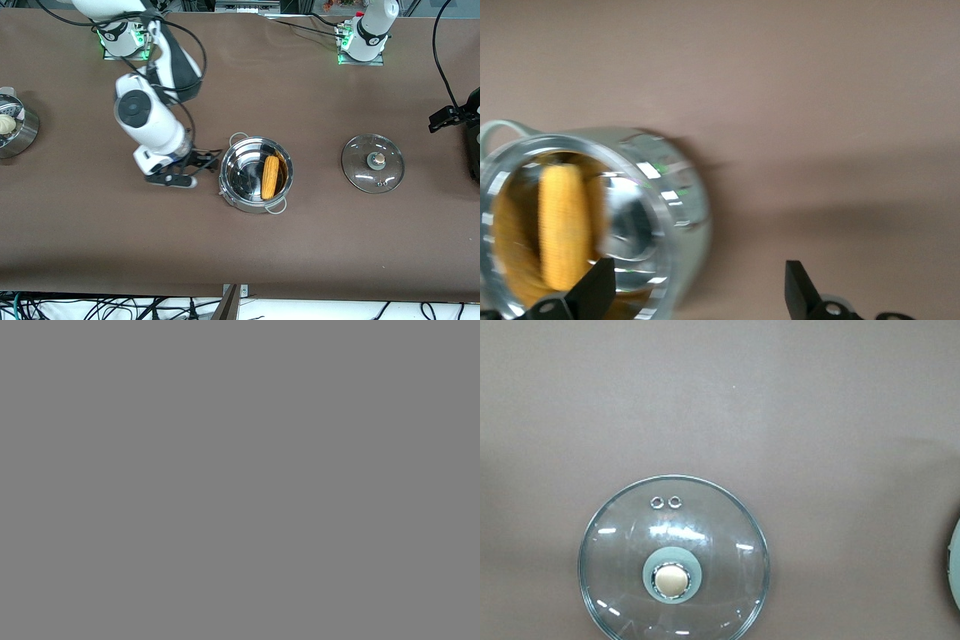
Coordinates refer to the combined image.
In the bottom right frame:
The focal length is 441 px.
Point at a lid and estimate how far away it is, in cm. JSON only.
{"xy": [674, 568], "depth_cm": 50.4}
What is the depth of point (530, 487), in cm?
51.7
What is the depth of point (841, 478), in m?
0.511
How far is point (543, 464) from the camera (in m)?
0.512
